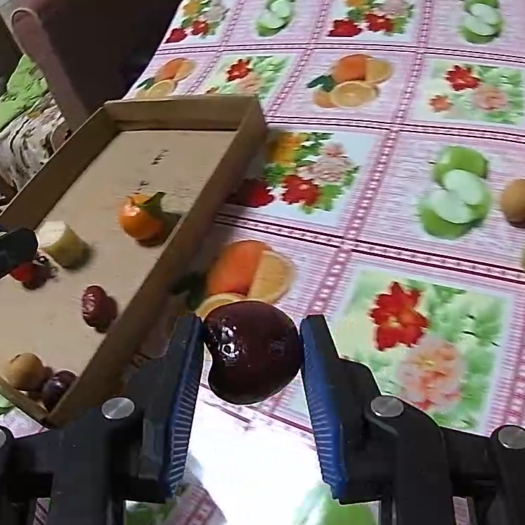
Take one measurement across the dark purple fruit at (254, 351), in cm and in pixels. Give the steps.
True size ≈ 2.9 cm
Opposite edges: (250, 300), (258, 401)
Apparent size = √((258 − 250)² + (401 − 300)²) = 101 px
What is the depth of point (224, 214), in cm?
33.0
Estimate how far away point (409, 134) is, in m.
0.322
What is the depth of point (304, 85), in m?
0.418
